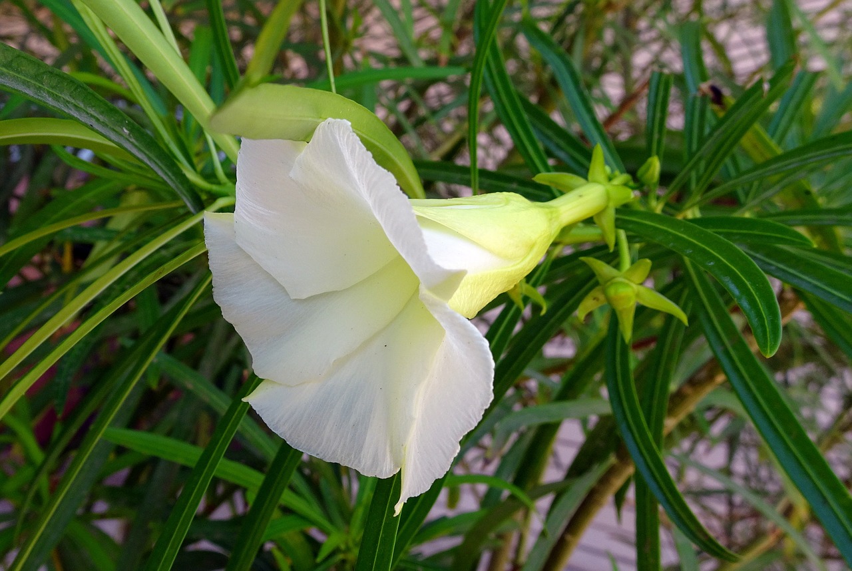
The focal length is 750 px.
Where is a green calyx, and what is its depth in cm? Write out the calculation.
Position in the image: (626, 294)
Opposite edges: (580, 258), (685, 313)
Size in pixels = √((685 - 580)² + (313 - 258)²) = 119 px
Physical size ≈ 1.7 cm
Distance = focal length · physical size / size in pixels = 750 · 1.7 / 119 = 10.7 cm
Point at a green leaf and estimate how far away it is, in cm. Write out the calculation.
Position in the image: (647, 446)
Opposite edges: (610, 321), (714, 556)
Size in pixels = √((714 - 610)² + (556 - 321)²) = 257 px
Physical size ≈ 4.6 cm
Distance = focal length · physical size / size in pixels = 750 · 4.6 / 257 = 13.4 cm
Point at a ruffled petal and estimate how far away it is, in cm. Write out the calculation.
Position in the image: (390, 398)
Opposite edges: (285, 439), (490, 361)
Size in pixels = √((490 - 285)² + (439 - 361)²) = 219 px
Physical size ≈ 2.6 cm
Distance = focal length · physical size / size in pixels = 750 · 2.6 / 219 = 8.9 cm
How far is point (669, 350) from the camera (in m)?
0.153
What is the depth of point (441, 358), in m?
0.085
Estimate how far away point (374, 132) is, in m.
0.095
